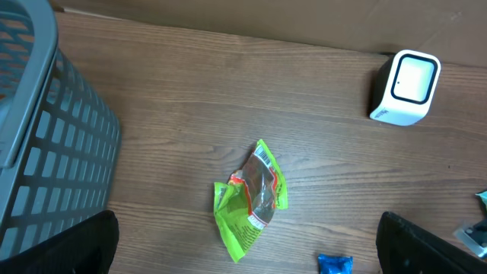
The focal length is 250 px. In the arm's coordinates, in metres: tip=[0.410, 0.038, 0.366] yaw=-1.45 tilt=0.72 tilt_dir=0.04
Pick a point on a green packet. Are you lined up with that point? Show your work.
Green packet: pixel (249, 198)
Going straight down, the gripper lands at: (229, 209)
Gap right in the image ≈ 0.031 m
Gap up in the image ≈ 0.018 m
Image right, in the arm's axes = (cos(yaw), sin(yaw)) = (cos(-1.45), sin(-1.45)) = (0.121, -0.993)
Image up, in the arm's axes = (-sin(yaw), cos(yaw)) = (0.993, 0.121)
Move = gap right * image right + gap up * image up = 0.031 * (0.121, -0.993) + 0.018 * (0.993, 0.121) = (0.022, -0.029) m
Goal = tip + move = (0.410, 0.038) + (0.022, -0.029) = (0.432, 0.009) m
Distance to move = sqrt(0.022^2 + (-0.029)^2) = 0.036 m
Lined up (within 0.02 m)? 0.036 >= 0.02, so no
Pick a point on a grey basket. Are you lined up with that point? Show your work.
Grey basket: pixel (59, 126)
Going straight down, the gripper lands at: (229, 209)
Gap right in the image ≈ -0.195 m
Gap up in the image ≈ 0.089 m
Image right, in the arm's axes = (cos(yaw), sin(yaw)) = (cos(-1.45), sin(-1.45)) = (0.121, -0.993)
Image up, in the arm's axes = (-sin(yaw), cos(yaw)) = (0.993, 0.121)
Move = gap right * image right + gap up * image up = -0.195 * (0.121, -0.993) + 0.089 * (0.993, 0.121) = (0.065, 0.204) m
Goal = tip + move = (0.410, 0.038) + (0.065, 0.204) = (0.475, 0.242) m
Distance to move = sqrt(0.065^2 + 0.204^2) = 0.214 m
Lined up (within 0.02 m)? 0.214 >= 0.02, so no
